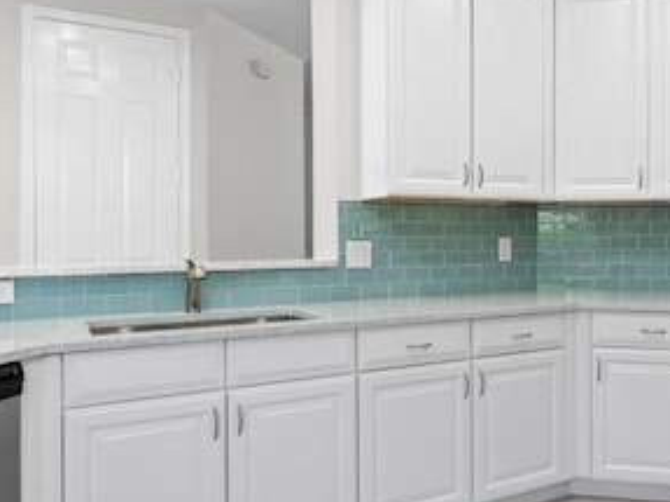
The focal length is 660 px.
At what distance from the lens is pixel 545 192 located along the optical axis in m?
2.99

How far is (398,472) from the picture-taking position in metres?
2.48

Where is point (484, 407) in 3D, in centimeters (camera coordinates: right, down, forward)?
(62, 64, 262)

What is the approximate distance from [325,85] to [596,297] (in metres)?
1.61

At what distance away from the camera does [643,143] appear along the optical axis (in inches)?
112

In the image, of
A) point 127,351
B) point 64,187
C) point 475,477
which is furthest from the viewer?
point 64,187

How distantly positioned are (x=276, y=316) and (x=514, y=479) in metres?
1.20

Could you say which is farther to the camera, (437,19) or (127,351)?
(437,19)

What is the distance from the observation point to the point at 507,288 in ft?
10.8

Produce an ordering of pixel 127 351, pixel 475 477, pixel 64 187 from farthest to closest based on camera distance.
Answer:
pixel 64 187
pixel 475 477
pixel 127 351

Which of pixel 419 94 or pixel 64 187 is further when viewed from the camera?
pixel 64 187

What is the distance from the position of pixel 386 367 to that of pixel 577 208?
1.51 m

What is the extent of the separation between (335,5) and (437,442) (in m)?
1.94

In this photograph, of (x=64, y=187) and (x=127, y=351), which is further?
(x=64, y=187)

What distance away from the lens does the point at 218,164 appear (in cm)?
494

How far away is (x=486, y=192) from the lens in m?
2.89

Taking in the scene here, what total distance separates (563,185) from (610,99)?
1.51 feet

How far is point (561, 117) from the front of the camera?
9.80 feet

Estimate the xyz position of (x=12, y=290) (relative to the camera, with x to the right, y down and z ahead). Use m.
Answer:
(-1.09, 0.14, 2.57)

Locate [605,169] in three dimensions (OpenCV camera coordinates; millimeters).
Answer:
(1280, -387, 2918)

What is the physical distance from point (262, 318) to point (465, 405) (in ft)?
2.91

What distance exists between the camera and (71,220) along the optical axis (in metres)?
4.34

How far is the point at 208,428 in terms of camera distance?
87.3 inches
